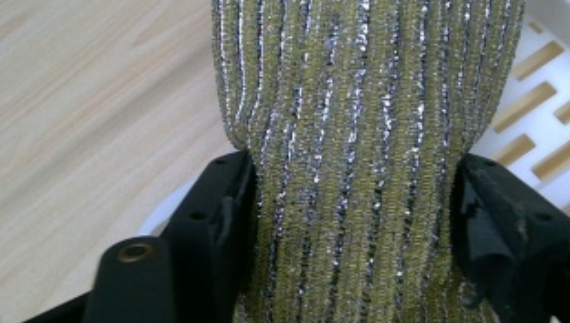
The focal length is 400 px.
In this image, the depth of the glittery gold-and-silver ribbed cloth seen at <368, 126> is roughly 0.08 meters.
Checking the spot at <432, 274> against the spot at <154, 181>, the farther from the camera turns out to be the spot at <154, 181>.
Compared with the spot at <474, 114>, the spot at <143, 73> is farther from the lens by 0.09 meters.
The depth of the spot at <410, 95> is 0.08 meters.
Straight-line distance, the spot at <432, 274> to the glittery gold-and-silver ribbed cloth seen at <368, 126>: 0.03 meters.
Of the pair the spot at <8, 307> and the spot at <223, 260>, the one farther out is the spot at <8, 307>.
